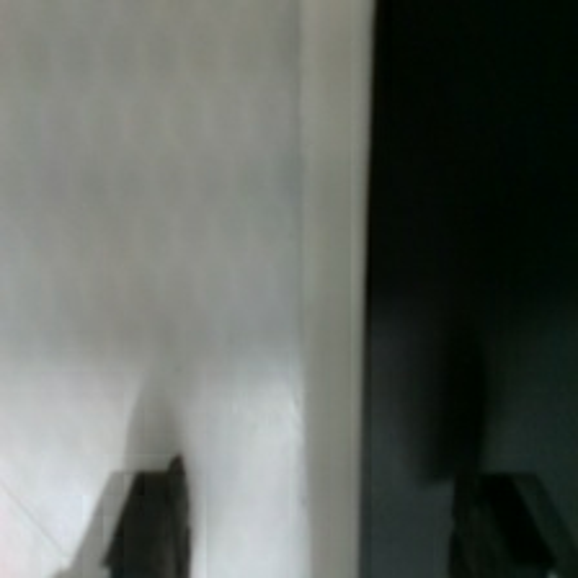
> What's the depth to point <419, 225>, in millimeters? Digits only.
71
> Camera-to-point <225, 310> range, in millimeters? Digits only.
83
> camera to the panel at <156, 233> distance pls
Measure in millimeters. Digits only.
79
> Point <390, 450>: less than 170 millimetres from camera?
Yes.
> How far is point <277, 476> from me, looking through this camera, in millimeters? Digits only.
90
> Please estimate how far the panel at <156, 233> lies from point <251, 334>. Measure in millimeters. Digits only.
22
